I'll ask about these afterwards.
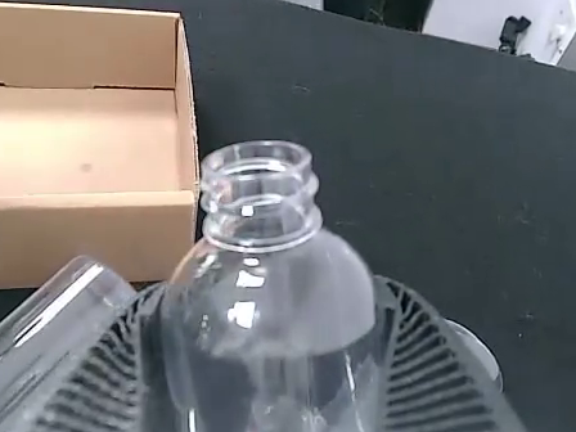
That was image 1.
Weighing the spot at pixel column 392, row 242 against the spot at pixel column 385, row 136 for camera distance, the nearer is the spot at pixel column 392, row 242.
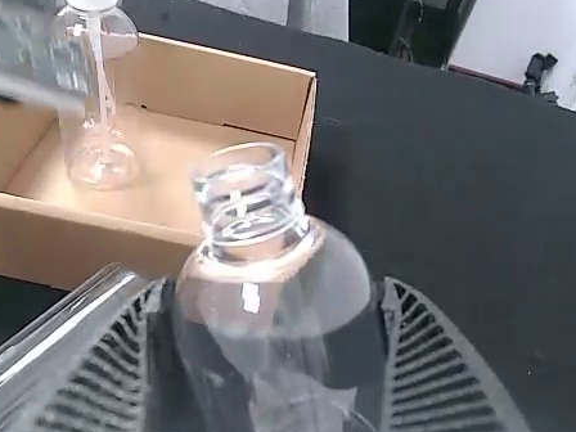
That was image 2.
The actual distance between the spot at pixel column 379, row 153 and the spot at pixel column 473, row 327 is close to 12cm.
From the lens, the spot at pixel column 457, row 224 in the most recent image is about 32cm away.
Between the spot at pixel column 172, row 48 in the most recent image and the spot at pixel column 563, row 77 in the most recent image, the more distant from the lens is the spot at pixel column 563, row 77 in the most recent image.
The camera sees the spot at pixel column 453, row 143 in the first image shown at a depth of 35cm.
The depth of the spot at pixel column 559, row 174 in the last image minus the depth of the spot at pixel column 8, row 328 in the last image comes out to 12cm.
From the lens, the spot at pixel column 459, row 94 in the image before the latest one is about 39cm away.
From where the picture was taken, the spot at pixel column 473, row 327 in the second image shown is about 28cm away.
